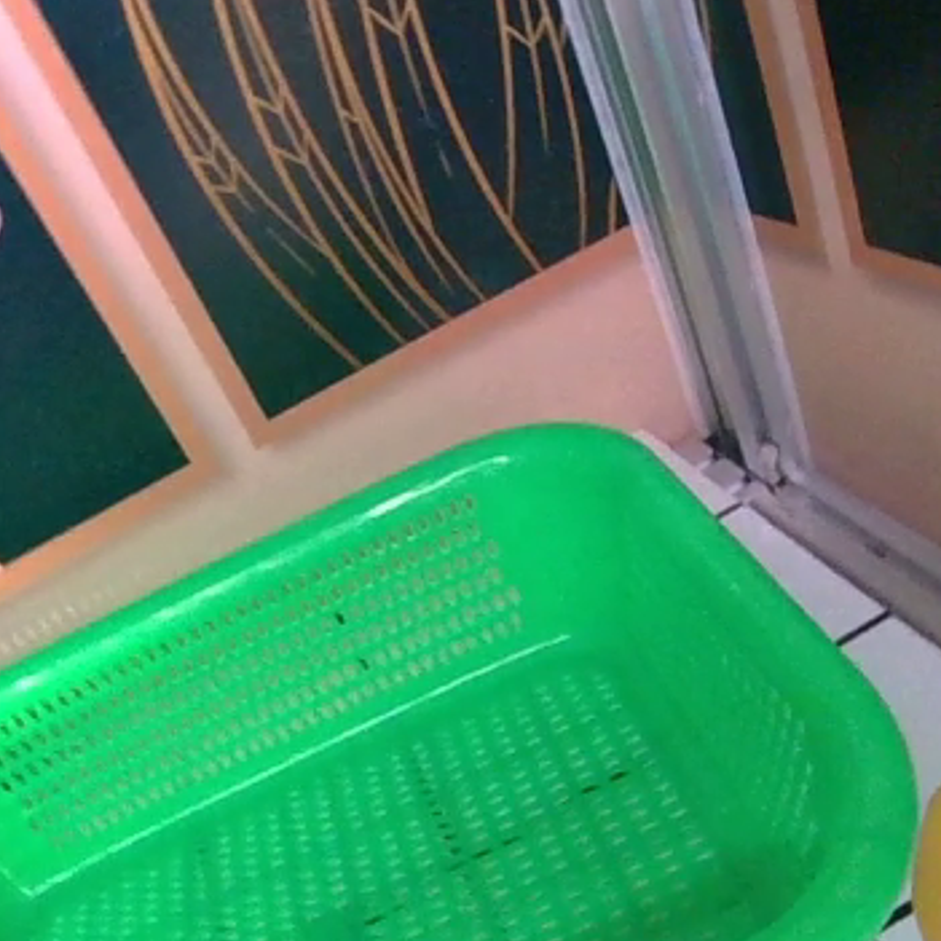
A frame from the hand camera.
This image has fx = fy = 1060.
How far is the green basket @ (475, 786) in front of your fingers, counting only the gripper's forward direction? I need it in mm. 252 mm
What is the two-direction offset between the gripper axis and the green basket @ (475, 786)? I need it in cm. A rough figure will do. Right: 4 cm, then down: 23 cm
